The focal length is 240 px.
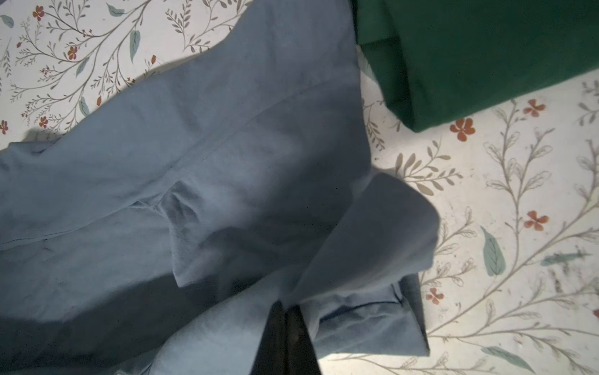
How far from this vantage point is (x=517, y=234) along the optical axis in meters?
0.188

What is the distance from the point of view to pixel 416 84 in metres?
0.158

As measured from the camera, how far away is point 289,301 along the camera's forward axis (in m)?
0.092

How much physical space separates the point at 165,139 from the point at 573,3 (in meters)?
0.301

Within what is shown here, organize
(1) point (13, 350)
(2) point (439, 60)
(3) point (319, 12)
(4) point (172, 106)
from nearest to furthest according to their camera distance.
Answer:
(2) point (439, 60) → (3) point (319, 12) → (4) point (172, 106) → (1) point (13, 350)

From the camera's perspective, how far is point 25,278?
0.291 metres

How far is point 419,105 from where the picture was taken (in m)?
0.159

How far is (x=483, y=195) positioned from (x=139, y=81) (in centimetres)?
31.4

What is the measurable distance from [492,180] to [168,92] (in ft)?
0.917

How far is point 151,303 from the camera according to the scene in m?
0.251

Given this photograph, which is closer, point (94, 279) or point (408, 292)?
point (408, 292)

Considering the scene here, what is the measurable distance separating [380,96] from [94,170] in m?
0.297

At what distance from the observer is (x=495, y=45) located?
14.7 cm

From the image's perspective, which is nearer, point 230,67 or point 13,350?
point 230,67

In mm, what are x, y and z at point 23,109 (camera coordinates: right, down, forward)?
(-355, -94, 289)

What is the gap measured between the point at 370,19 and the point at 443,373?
0.856 feet

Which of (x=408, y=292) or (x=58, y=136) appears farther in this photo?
(x=58, y=136)

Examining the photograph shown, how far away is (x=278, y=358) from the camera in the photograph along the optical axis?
68 mm

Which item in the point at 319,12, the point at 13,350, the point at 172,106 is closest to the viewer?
the point at 319,12

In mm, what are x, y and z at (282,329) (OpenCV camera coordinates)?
(-6, 42, 79)

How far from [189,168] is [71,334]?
25.0 centimetres

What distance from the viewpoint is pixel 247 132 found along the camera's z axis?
0.652ft

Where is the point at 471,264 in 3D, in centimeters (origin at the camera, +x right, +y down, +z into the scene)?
(13.1, 5.5, 19.5)
